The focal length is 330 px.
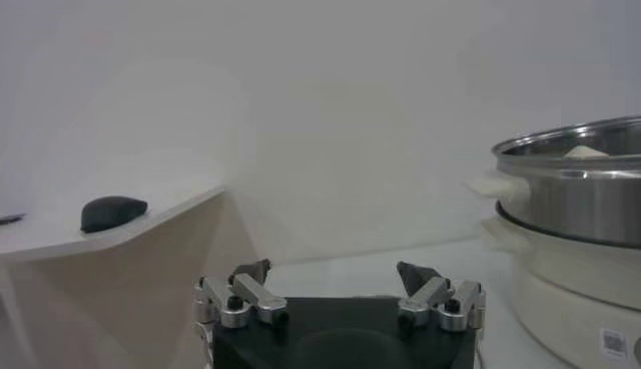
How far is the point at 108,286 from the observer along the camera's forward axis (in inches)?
33.60

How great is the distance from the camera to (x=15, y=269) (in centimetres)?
88.2

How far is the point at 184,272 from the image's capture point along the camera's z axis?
81.1 centimetres

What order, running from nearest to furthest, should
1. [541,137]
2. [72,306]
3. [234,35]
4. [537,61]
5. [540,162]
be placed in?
1. [540,162]
2. [541,137]
3. [537,61]
4. [234,35]
5. [72,306]

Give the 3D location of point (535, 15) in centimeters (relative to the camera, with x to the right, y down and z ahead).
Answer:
(38.0, -30.3, 58.1)

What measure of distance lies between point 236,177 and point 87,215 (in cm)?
31.5

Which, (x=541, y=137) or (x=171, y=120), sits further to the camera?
(x=171, y=120)

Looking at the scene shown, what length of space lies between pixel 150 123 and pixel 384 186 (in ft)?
1.751

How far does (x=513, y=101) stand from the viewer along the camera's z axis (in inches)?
24.32

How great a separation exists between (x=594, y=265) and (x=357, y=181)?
0.451 m

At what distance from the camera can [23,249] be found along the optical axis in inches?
17.43

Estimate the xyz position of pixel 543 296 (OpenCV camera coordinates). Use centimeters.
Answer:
(23.4, 11.7, 34.5)

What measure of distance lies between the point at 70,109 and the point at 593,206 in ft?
3.145

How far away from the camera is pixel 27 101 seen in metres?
0.761

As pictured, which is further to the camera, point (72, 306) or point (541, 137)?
point (72, 306)

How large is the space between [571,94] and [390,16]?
364 mm

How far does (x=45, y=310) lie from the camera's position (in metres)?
0.903

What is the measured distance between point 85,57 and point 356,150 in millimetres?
628

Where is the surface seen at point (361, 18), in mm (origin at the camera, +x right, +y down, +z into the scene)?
(74, -318, 624)

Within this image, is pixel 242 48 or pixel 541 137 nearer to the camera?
pixel 541 137

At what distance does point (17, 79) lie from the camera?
0.752 meters

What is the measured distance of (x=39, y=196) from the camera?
2.684 feet

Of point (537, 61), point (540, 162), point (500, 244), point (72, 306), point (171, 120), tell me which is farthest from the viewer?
point (72, 306)
